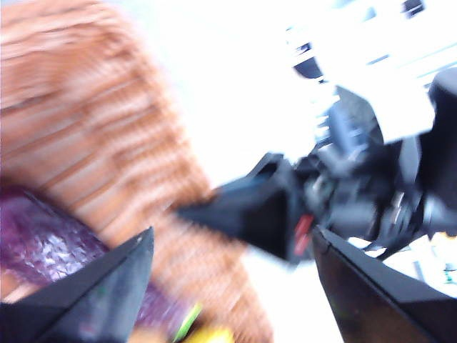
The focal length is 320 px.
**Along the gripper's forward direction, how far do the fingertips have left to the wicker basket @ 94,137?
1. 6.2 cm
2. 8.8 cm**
2

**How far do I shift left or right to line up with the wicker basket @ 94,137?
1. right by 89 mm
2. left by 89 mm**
2

